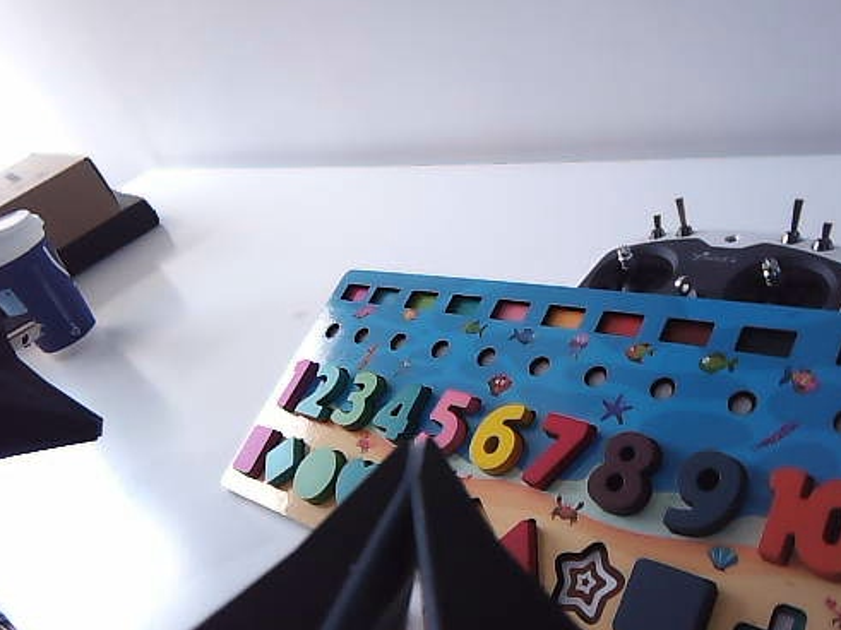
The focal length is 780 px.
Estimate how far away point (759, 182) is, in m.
0.610
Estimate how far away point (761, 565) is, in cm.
30.2
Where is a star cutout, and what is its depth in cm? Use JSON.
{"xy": [586, 576], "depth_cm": 34.2}
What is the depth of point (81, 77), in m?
1.200
